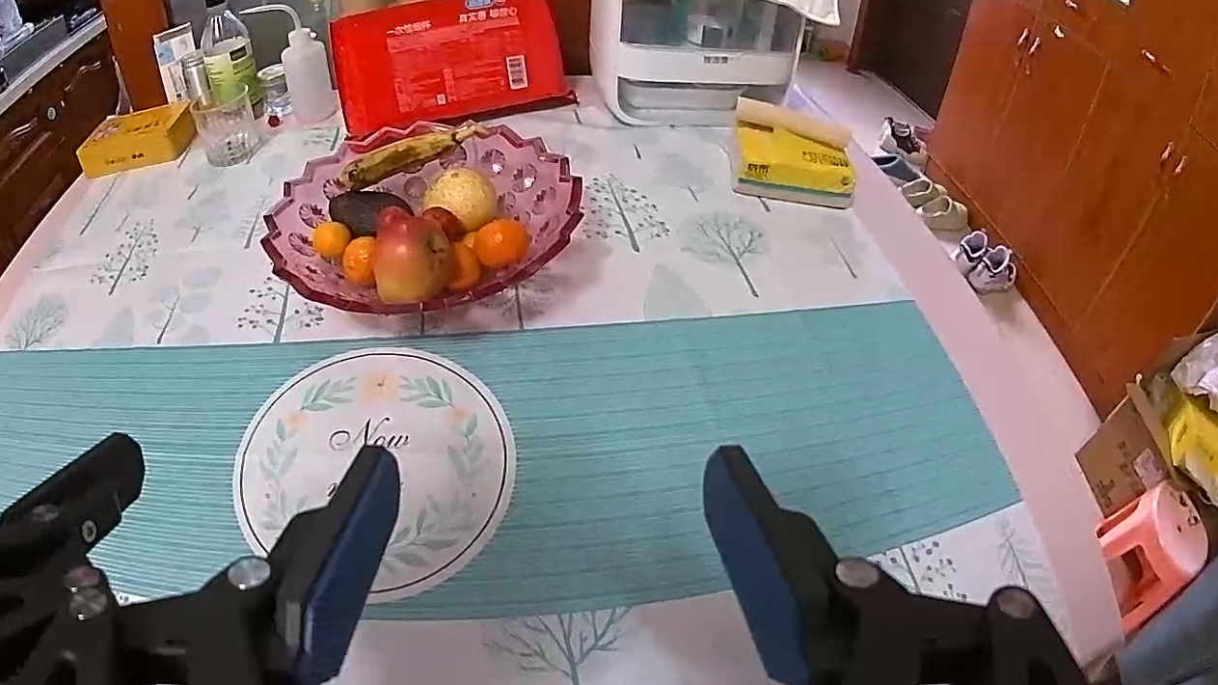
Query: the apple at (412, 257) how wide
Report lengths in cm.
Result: Best guess: 5.8 cm.
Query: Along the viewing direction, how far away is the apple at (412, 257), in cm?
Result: Its depth is about 41.4 cm.
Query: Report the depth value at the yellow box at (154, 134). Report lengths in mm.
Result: I'd estimate 653 mm.
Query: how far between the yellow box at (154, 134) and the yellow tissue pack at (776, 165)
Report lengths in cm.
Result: Roughly 79.1 cm.
